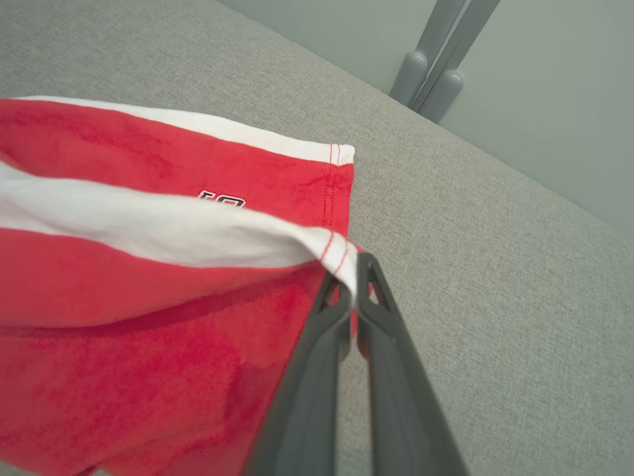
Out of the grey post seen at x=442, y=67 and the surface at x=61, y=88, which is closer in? surface at x=61, y=88
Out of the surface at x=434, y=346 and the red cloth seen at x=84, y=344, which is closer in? red cloth seen at x=84, y=344
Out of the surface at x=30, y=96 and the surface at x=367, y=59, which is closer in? surface at x=30, y=96
